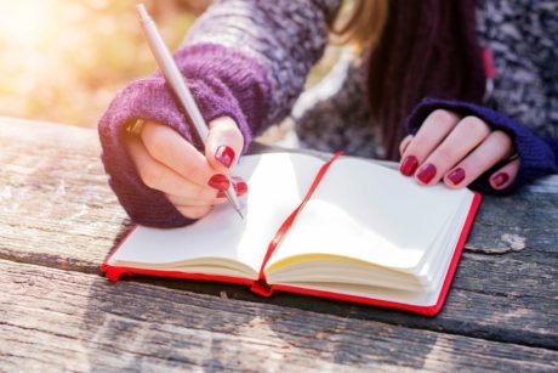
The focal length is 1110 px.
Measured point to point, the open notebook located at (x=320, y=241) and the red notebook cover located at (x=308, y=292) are 2.8 centimeters apart.
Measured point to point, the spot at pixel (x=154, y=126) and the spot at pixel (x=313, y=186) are 10.0 centimeters apart.
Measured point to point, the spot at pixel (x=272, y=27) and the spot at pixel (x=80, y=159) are 19.2 centimeters apart.
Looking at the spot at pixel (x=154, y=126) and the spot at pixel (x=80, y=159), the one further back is the spot at pixel (x=80, y=159).
